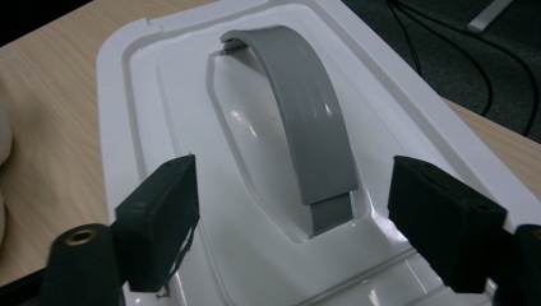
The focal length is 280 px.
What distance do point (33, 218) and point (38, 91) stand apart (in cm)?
18.0

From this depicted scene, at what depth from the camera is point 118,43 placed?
0.176 meters

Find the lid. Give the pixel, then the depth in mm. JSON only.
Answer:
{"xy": [128, 109], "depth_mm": 149}

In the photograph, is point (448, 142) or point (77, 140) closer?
point (448, 142)

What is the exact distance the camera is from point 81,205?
0.876 ft

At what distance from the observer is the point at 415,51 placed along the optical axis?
1270 millimetres

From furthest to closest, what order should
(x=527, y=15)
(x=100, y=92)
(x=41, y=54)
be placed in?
(x=527, y=15) > (x=41, y=54) > (x=100, y=92)

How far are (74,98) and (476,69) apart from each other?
1460 mm

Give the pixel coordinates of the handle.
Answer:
[306, 120]

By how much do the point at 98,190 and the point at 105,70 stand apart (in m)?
0.157

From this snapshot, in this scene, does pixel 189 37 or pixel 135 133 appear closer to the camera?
pixel 135 133

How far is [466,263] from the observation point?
63 millimetres

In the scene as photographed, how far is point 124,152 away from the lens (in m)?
0.135

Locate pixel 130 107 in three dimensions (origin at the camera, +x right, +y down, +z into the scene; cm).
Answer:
(-7.6, -2.5, 15.1)

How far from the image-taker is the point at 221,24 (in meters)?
0.185

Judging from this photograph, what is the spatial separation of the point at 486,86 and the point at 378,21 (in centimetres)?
58.1

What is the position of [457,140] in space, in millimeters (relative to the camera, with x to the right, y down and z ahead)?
(88, -6, 130)

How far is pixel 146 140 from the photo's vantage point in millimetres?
142

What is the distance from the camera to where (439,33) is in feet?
4.336
